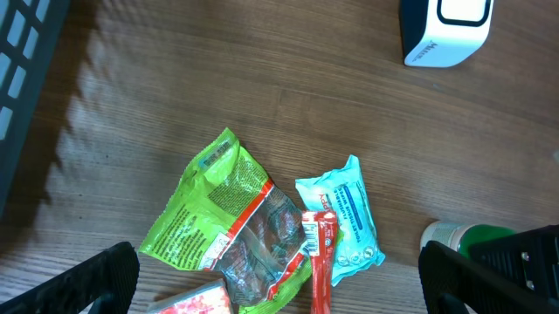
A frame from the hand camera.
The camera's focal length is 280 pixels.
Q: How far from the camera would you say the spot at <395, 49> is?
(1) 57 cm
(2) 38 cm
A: 2
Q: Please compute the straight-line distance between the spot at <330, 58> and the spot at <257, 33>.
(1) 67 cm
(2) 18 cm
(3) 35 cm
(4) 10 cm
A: 4
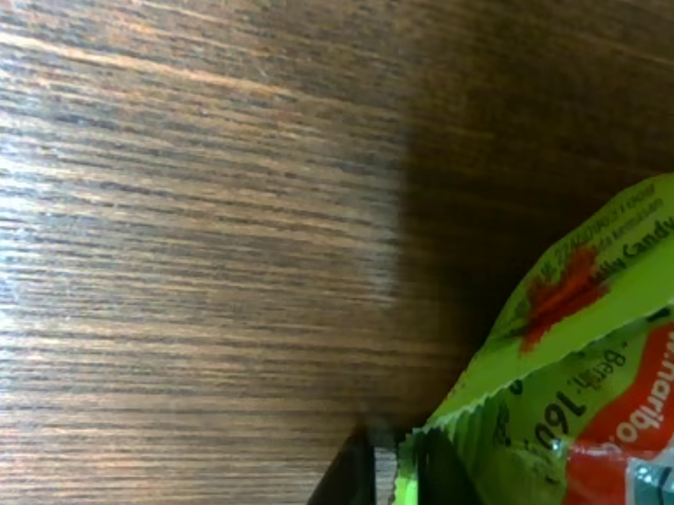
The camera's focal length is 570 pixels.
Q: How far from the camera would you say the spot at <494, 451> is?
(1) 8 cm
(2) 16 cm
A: 1
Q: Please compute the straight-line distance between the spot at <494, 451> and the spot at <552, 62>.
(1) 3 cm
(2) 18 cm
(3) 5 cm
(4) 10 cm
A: 3
